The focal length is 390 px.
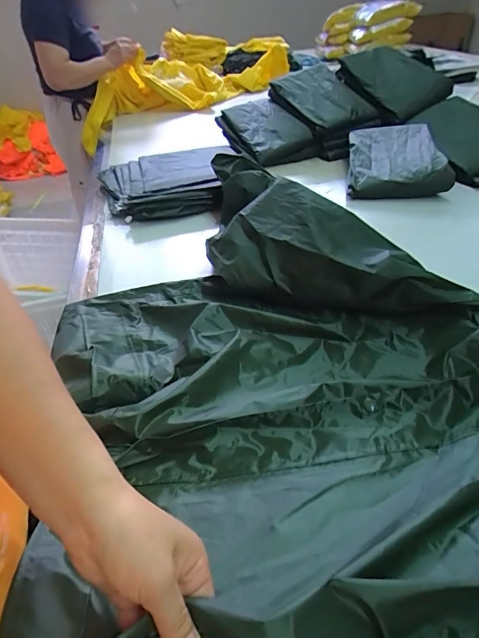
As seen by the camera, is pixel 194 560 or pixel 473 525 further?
pixel 473 525

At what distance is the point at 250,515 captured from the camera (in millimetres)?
334

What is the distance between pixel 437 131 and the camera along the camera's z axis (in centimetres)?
107.3

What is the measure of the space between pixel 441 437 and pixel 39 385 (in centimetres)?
37.3

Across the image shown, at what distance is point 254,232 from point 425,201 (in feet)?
1.531

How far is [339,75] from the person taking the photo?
1.115 metres

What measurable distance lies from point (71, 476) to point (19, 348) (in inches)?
3.63

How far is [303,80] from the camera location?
1.083 metres

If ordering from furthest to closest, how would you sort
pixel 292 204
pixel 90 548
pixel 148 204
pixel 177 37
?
pixel 177 37
pixel 148 204
pixel 292 204
pixel 90 548

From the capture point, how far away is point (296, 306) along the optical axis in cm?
54.9

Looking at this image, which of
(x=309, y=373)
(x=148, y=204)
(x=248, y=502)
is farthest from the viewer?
(x=148, y=204)

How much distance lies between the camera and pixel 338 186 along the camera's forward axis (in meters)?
0.879

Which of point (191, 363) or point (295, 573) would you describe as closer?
point (295, 573)

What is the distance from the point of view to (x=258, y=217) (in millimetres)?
566

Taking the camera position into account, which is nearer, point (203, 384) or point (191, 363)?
point (203, 384)

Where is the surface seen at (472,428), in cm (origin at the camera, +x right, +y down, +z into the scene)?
(24.0, 11.3, 39.7)

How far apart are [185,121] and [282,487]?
1442 mm

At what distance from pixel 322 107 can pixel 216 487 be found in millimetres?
1061

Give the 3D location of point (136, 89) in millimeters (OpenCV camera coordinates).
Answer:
(-389, -866, 1455)

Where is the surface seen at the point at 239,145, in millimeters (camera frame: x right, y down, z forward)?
(-1, -488, 1083)

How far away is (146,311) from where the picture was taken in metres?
0.569

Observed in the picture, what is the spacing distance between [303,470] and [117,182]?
839mm

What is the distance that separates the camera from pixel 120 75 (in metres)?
1.454
